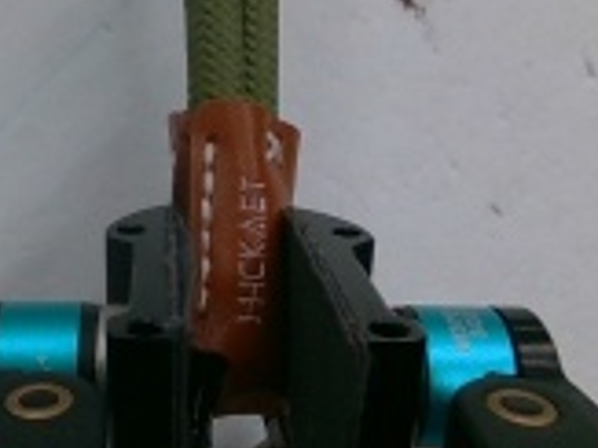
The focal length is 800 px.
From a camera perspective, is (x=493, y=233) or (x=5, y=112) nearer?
(x=5, y=112)

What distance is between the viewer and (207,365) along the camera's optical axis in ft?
0.306

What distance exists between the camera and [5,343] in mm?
79

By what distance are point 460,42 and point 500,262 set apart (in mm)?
44

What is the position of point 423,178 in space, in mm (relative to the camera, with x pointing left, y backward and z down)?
(-22, -153, -8)

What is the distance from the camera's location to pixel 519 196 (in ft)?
0.517

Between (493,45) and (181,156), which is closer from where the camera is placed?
(181,156)

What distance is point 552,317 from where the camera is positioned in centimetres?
15.3

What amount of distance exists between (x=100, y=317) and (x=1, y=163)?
0.188ft

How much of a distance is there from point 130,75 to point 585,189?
88 millimetres

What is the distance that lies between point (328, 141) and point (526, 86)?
0.141 ft

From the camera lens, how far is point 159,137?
13.9 centimetres

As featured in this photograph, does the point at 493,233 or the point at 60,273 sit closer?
the point at 60,273

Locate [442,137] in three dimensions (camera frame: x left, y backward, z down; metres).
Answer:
(-0.026, -0.156, -0.016)

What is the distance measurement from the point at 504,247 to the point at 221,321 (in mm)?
75

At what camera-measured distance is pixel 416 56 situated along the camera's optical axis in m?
0.159

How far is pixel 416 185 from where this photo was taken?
152 mm

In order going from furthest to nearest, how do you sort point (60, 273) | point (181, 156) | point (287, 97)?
1. point (287, 97)
2. point (60, 273)
3. point (181, 156)

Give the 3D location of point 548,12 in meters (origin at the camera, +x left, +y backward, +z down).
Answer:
(-0.049, -0.172, -0.042)

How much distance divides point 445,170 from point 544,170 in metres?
0.020

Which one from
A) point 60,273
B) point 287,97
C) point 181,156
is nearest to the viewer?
point 181,156

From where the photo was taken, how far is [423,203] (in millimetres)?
151

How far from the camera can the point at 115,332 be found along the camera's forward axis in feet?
0.251
